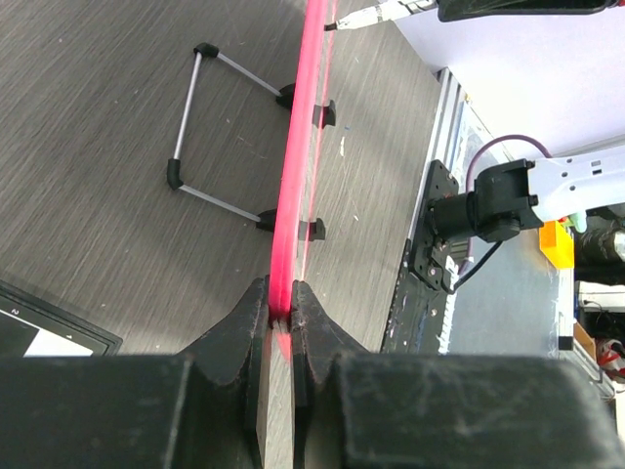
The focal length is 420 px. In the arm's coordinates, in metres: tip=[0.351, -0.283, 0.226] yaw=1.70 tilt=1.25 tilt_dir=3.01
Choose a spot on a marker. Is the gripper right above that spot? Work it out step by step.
Marker: pixel (366, 20)
Going straight down, the gripper lands at: (106, 325)
Gap right in the image ≈ 0.053 m
Gap up in the image ≈ 0.146 m
Image right, in the arm's axes = (cos(yaw), sin(yaw)) = (cos(1.70), sin(1.70)) = (-0.129, 0.992)
Image up, in the arm's axes = (-sin(yaw), cos(yaw)) = (-0.992, -0.129)
Move = gap right · image right + gap up · image up = 0.053 · (-0.129, 0.992) + 0.146 · (-0.992, -0.129) = (-0.152, 0.034) m
Goal = tip + move = (0.351, -0.283) + (-0.152, 0.034) = (0.199, -0.249) m
Length of the move = √((-0.152)² + 0.034²) = 0.156 m
Lined up (within 0.02 m)? 0.156 ≥ 0.02, so no
